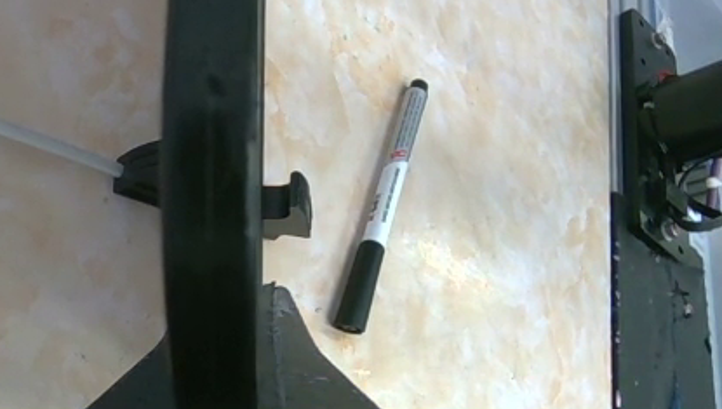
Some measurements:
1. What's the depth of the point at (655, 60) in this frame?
62.2 cm
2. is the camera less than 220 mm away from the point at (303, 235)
no
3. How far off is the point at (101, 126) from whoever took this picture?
24.4 cm
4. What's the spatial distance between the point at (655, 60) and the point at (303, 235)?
43.0 cm
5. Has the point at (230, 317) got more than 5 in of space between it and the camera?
no
